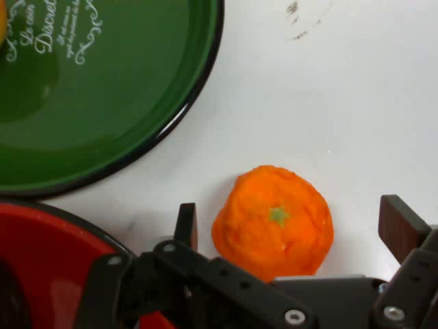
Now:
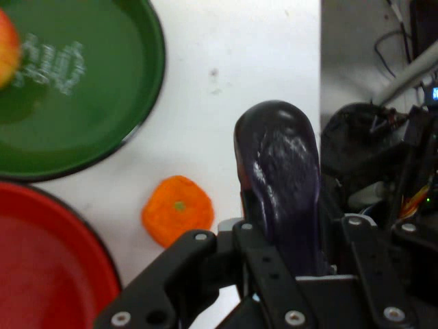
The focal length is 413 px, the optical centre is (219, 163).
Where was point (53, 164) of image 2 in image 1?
[70, 168]
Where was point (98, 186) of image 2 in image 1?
[141, 195]
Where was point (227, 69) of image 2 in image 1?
[312, 1]
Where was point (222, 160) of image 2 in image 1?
[323, 137]
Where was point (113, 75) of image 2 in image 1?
[147, 30]
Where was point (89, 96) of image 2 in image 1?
[115, 64]
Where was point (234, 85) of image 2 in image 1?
[326, 23]
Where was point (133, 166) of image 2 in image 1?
[189, 160]
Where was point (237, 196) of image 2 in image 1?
[356, 190]
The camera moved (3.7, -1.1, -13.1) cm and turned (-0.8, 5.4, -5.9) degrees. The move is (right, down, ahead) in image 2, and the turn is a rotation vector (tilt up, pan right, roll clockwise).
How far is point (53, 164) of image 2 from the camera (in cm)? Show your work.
Same point in image 1: (70, 168)
Lens distortion: small
With the camera's turn undone = (70, 168) rotated by (0.8, -5.4, 5.9) degrees = (25, 144)
Parallax in x = 25 − 53 = -28 px
Pixels from centre = 25 − 219 = -194 px
Depth = (focal length × move right − pixels from centre × move ahead) / parallax = (413 × 3.7 − (-194) × (-13.1)) / (-28) = (1528.1 − 2541.4) / (-28) = -1013.3 / (-28) = 36.2 cm
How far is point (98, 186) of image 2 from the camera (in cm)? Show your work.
Same point in image 1: (141, 195)
Lens distortion: small
With the camera's turn undone = (141, 195) rotated by (0.8, -5.4, 5.9) degrees = (97, 179)
Parallax in y = 179 − 186 = -7 px, too small to triangulate
Estimated depth ≈ 36.1 cm
